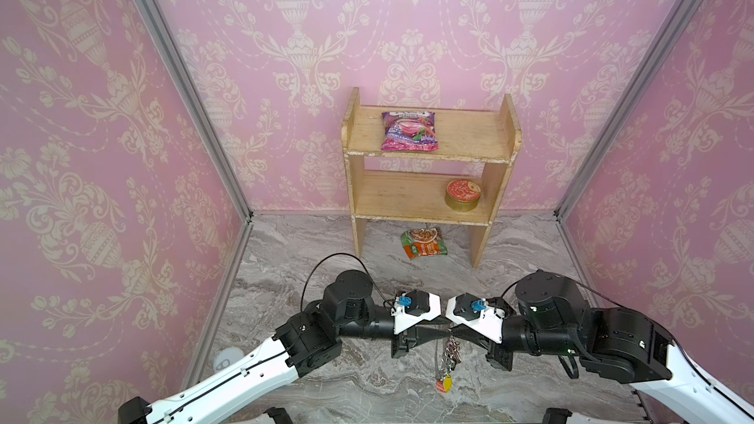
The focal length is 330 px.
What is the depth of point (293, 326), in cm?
50.2
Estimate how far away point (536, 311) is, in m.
0.42
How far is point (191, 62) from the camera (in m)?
0.87
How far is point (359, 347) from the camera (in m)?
0.91
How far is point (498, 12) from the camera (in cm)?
77.5
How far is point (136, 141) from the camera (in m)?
0.74
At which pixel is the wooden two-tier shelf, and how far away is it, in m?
(492, 140), 0.796 m
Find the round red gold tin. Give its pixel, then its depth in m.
(462, 195), 0.930 m
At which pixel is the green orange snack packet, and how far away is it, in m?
(418, 241), 1.127 m
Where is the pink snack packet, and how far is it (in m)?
(404, 131), 0.769 m
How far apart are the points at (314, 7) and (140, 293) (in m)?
0.77
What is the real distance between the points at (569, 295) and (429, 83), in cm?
72.6
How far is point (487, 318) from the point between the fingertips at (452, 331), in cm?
12.8
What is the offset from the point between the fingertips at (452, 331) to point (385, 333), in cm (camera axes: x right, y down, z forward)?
-11.9, -1.2, -5.3
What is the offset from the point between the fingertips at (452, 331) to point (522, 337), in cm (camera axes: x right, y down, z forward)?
7.8, -2.2, -11.5
